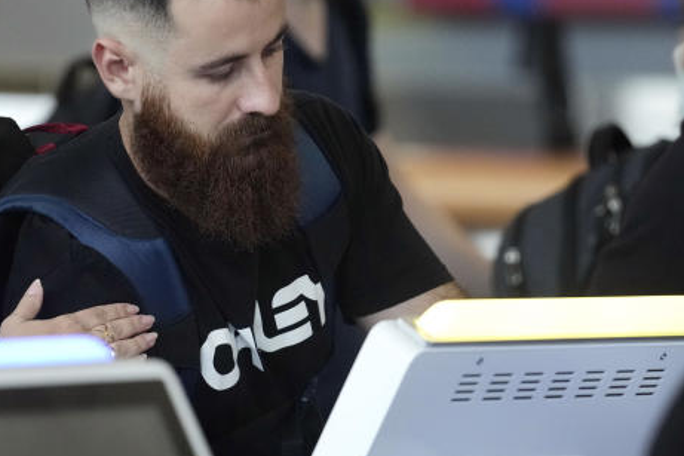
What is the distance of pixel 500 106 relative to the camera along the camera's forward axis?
806 inches

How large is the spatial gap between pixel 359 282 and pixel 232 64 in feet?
1.47

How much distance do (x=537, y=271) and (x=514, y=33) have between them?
14.3 meters

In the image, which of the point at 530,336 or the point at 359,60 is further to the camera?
the point at 359,60

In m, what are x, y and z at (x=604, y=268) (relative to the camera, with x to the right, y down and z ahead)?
(0.36, 0.06, 5.64)

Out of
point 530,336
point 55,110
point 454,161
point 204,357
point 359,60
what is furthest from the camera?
point 454,161

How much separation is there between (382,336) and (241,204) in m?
1.48

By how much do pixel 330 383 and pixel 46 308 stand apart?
49 cm

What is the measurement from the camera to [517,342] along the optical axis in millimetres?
3431

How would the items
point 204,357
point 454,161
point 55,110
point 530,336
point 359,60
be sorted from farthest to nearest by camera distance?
point 454,161
point 359,60
point 55,110
point 204,357
point 530,336

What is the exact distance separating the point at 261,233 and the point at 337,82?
3.09 metres

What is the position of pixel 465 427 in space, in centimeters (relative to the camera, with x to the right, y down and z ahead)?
(11, 17, 349)

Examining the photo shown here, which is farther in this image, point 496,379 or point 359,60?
point 359,60

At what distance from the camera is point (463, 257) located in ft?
26.2

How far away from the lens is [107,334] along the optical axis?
14.5 feet

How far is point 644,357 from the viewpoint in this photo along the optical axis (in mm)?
3589

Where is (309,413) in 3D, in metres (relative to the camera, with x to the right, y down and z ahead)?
(-0.04, 0.22, 4.89)

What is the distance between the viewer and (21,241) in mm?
4795

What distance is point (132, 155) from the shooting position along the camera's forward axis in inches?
195

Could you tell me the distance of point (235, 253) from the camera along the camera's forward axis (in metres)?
4.90

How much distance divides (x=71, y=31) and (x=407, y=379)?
57.5ft

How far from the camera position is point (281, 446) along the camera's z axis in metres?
4.80

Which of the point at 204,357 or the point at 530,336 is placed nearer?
the point at 530,336
